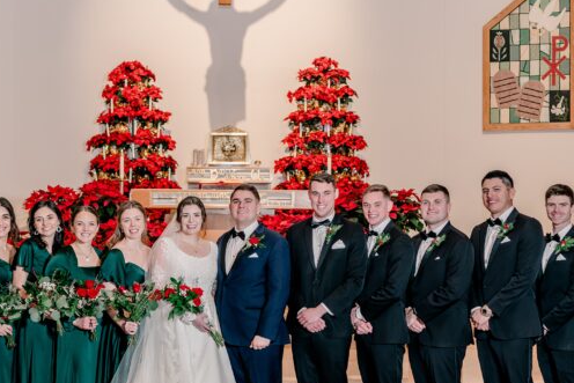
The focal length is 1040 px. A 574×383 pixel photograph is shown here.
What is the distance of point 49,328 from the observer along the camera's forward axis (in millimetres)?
5444

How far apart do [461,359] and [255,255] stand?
4.07 feet

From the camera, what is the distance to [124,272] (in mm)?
5461

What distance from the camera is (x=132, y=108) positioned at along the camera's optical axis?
32.0 feet

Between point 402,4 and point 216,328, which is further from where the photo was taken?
point 402,4

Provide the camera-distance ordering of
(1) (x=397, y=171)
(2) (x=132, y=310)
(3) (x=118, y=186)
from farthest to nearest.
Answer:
(1) (x=397, y=171) → (3) (x=118, y=186) → (2) (x=132, y=310)

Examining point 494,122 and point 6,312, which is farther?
point 494,122

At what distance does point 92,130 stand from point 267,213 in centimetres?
263

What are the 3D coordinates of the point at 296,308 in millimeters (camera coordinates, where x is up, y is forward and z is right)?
(-632, 5613, 52)

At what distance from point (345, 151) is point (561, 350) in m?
4.61

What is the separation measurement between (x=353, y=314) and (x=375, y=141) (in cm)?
576

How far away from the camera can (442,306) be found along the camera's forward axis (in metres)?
5.50

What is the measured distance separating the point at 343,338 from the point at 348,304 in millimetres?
184

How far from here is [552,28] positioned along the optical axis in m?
10.8

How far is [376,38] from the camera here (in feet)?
37.0

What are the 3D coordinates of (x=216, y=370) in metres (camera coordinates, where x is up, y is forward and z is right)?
(-0.92, 5.31, -0.36)

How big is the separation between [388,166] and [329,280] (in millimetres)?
5721

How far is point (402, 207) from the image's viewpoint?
29.6ft

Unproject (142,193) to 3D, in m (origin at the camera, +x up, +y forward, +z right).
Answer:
(-0.02, 9.42, -1.32)

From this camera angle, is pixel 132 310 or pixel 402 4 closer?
pixel 132 310

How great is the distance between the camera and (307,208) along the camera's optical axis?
9.38 metres

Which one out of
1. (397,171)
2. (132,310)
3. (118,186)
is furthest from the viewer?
(397,171)

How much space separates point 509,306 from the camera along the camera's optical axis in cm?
543
